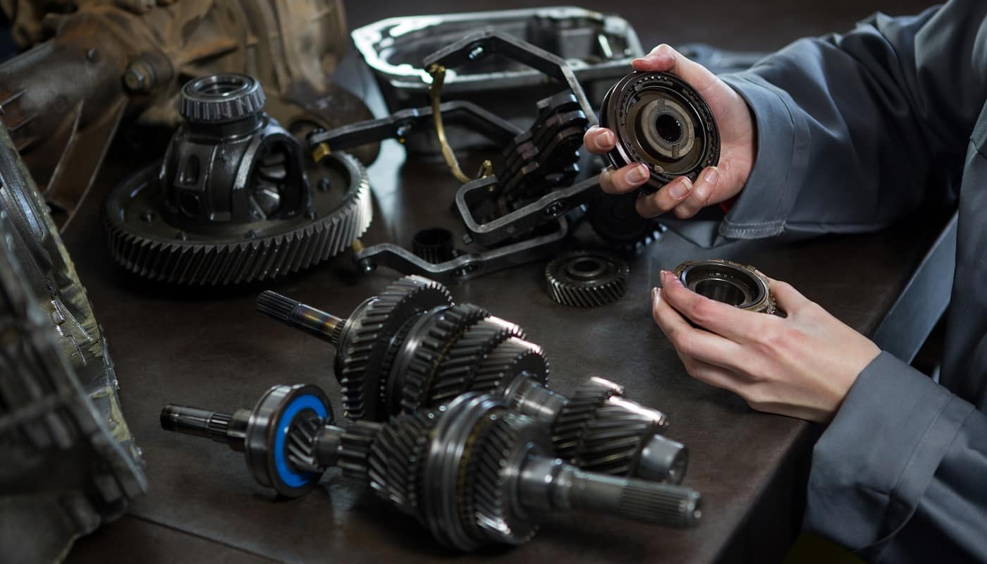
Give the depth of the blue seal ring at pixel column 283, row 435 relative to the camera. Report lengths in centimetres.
It's roughly 93.6 cm from the lens.
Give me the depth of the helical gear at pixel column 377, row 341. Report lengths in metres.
It's 0.960 m away.
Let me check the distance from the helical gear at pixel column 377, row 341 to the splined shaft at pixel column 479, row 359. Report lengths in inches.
Close to 2.9 in.
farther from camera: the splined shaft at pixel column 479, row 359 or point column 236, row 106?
Point column 236, row 106 is the more distant one.
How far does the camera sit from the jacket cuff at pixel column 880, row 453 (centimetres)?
Roughly 96.7 cm.
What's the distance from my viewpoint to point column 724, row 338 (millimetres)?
Approximately 1021 mm.
